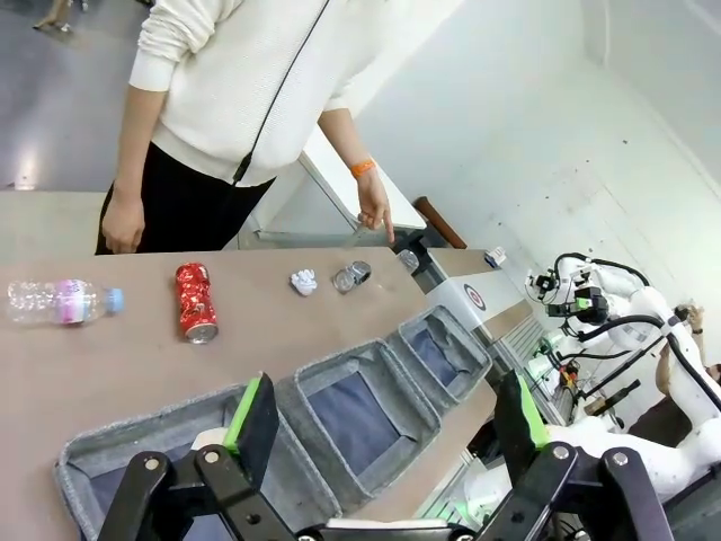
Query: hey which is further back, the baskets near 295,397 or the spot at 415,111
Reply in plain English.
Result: Of the two, the baskets near 295,397 and the spot at 415,111, the farther is the spot at 415,111.
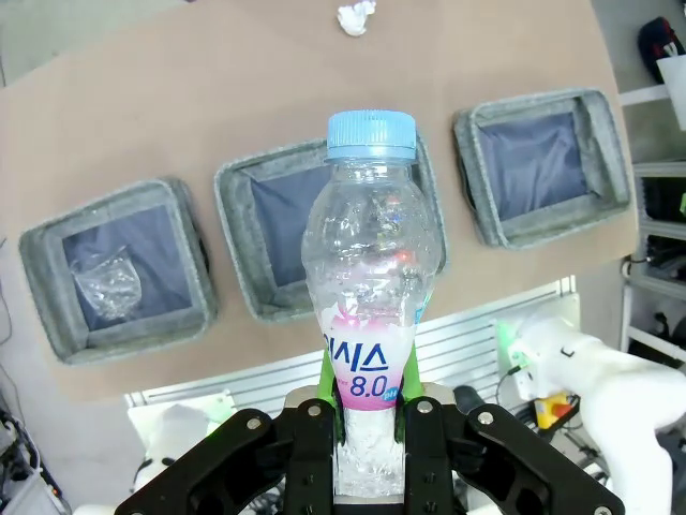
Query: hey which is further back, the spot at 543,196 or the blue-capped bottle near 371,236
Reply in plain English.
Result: Of the two, the spot at 543,196 and the blue-capped bottle near 371,236, the farther is the spot at 543,196.
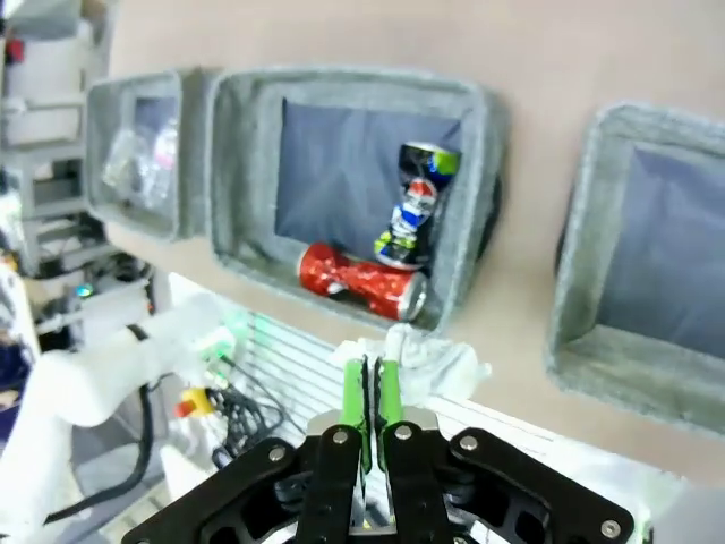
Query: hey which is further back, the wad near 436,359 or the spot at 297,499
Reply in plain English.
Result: Of the two, the wad near 436,359 and the spot at 297,499, the farther is the wad near 436,359.
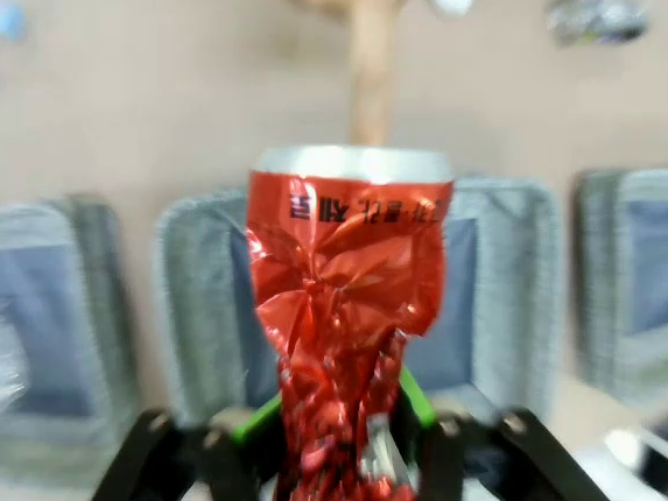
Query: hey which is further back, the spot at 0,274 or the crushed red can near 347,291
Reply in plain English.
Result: Of the two, the spot at 0,274 and the crushed red can near 347,291, the farther is the spot at 0,274.
